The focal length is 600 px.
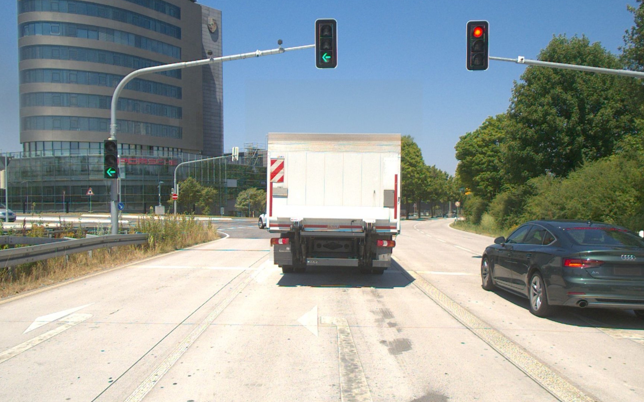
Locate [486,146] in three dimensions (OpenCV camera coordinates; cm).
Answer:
(1762, -560, 6495)

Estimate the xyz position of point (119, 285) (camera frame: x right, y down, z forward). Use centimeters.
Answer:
(-391, 155, 1163)

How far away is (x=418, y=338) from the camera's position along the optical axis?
711cm

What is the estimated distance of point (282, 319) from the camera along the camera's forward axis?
8.25 m

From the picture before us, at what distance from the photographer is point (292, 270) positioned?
13.8 meters

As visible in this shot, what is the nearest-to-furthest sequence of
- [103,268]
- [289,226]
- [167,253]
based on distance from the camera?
[289,226] < [103,268] < [167,253]

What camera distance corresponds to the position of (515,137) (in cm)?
4522

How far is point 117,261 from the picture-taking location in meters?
15.9

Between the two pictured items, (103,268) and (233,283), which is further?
(103,268)

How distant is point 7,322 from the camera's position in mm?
7813

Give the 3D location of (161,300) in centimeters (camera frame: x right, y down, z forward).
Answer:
(-258, 153, 967)

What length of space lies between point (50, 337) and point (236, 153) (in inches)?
2131

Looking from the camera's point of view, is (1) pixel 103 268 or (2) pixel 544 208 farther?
(2) pixel 544 208

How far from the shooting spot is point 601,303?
8127 mm

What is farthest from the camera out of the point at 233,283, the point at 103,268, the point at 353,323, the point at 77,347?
the point at 103,268

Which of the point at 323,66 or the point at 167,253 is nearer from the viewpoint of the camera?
the point at 323,66

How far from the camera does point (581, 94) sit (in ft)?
135

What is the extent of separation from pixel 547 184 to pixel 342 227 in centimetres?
3142

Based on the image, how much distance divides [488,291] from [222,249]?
11.8 meters

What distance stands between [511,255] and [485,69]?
8714 millimetres

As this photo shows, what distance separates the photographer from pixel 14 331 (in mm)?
7354

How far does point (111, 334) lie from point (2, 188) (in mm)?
37604

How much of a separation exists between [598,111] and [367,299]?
37.0 meters
